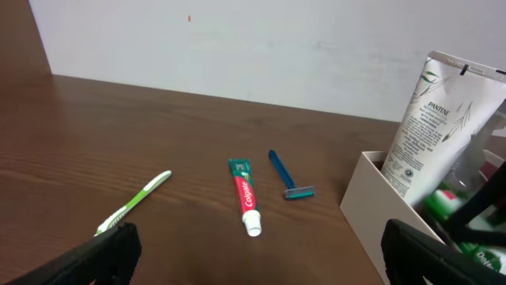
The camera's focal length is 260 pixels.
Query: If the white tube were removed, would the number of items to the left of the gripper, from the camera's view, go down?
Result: no
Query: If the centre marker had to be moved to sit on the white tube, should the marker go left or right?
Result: right
